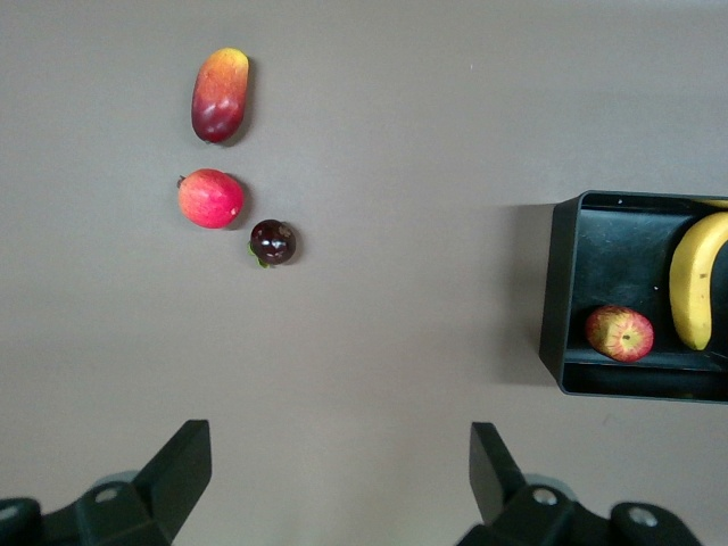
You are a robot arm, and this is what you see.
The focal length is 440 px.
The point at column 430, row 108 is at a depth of 588 millimetres.
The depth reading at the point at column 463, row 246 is 609 millimetres.
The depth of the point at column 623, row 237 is 596 millimetres.
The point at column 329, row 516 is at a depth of 671 millimetres.
